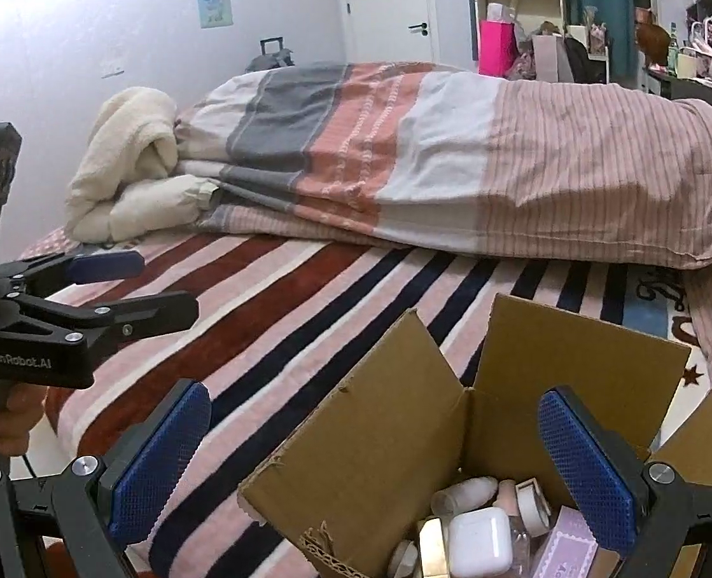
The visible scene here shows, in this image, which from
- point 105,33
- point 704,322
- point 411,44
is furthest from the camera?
point 411,44

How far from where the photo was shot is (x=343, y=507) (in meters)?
0.173

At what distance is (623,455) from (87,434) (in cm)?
49.9

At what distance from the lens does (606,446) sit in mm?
74

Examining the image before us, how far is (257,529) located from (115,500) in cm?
26.8

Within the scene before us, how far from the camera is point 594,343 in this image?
195 millimetres

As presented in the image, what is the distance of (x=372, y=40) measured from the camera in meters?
2.929

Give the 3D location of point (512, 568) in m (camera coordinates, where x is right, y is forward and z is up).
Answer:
(0.099, 0.193, -0.184)

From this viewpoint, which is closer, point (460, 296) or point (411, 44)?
point (460, 296)

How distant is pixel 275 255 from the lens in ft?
2.145

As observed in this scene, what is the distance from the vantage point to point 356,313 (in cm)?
51.1

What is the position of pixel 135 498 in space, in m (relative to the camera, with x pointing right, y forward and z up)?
(-0.049, 0.069, -0.047)

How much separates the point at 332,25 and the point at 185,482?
3.571 m

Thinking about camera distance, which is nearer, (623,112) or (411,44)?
(623,112)

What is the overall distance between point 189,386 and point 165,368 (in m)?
0.398

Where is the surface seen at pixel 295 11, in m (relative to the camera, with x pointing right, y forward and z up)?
(-0.509, 2.552, 2.216)

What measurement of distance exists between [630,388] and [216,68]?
2822 mm

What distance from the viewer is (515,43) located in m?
2.075

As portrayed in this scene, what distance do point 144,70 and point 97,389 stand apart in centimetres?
227.5

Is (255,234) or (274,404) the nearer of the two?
(274,404)

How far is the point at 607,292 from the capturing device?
47.3 cm

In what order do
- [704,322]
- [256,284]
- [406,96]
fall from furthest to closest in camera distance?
[406,96]
[256,284]
[704,322]

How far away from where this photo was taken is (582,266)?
538mm
